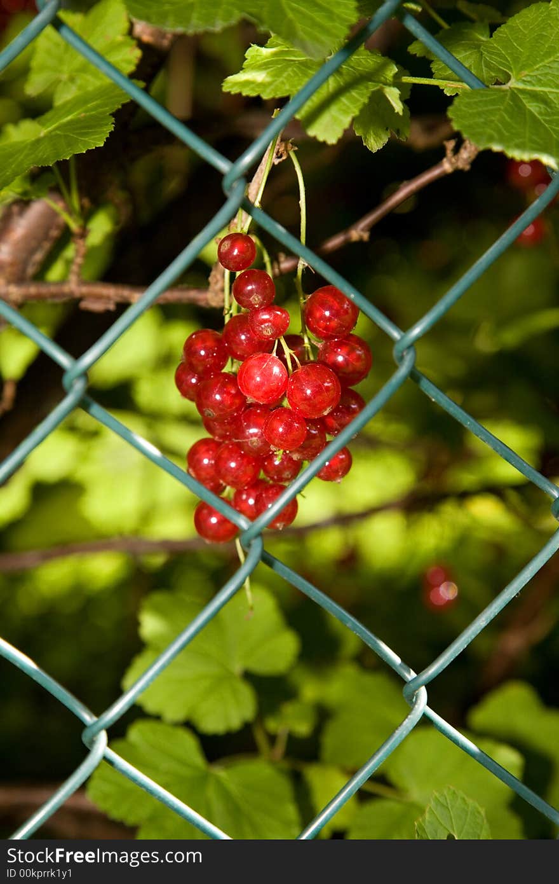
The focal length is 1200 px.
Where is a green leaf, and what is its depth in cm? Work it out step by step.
Location: (194, 786)
Endpoints: (98, 768), (296, 811)
Apparent size = √((296 − 98)² + (811 − 768)²) = 203 px
Physical size ≈ 5.0 cm
Distance from the camera = focal length × physical size ÷ apparent size = 1200 × 5.0 ÷ 203 = 29.6 cm
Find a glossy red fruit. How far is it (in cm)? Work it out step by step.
Location: (205, 463)
Endpoints: (199, 439), (214, 492)
Apparent size = √((214 − 199)² + (492 − 439)²) = 55 px
Physical size ≈ 1.1 cm
Distance from the camera = focal length × physical size ÷ apparent size = 1200 × 1.1 ÷ 55 = 24.0 cm
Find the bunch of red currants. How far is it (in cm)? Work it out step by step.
Location: (267, 394)
Endpoints: (230, 537), (251, 240)
Apparent size = √((251 − 230)² + (537 − 240)²) = 298 px
Physical size ≈ 5.5 cm
Distance from the camera = focal length × physical size ÷ apparent size = 1200 × 5.5 ÷ 298 = 22.1 cm
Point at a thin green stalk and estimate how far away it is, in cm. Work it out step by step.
Location: (303, 240)
Endpoints: (292, 150), (310, 357)
Apparent size = √((310 − 292)² + (357 − 150)²) = 208 px
Physical size ≈ 3.7 cm
Distance from the camera = focal length × physical size ÷ apparent size = 1200 × 3.7 ÷ 208 = 21.3 cm
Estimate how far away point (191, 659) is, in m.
0.327
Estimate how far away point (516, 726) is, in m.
0.372
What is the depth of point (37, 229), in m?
0.313
